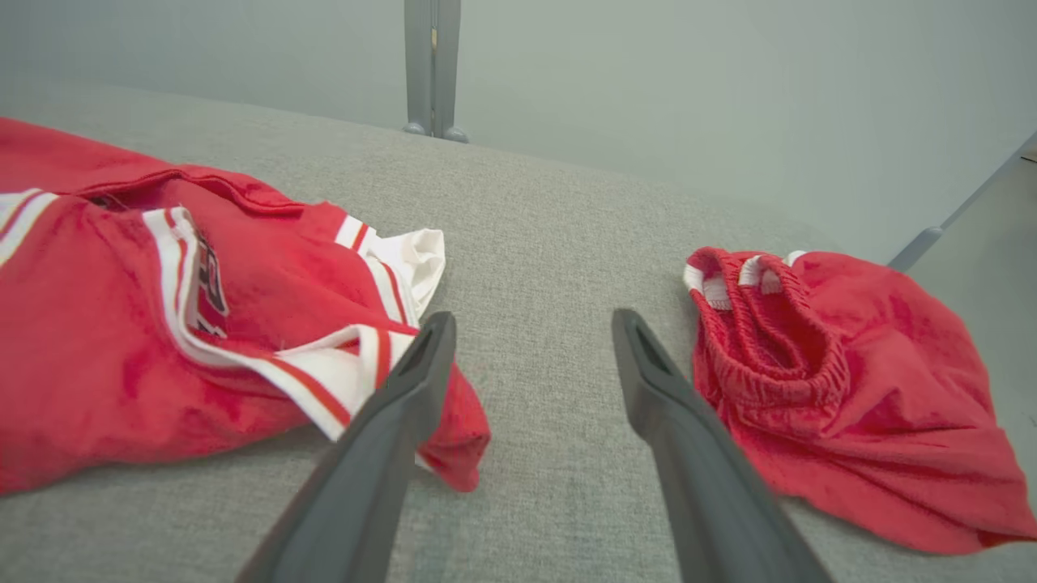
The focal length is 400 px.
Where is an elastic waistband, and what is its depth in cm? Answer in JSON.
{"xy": [825, 389], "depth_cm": 15.3}
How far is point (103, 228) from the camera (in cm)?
15.6
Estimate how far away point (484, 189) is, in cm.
29.9
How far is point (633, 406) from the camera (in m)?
0.086
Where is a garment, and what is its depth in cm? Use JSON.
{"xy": [161, 324], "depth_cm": 13.6}
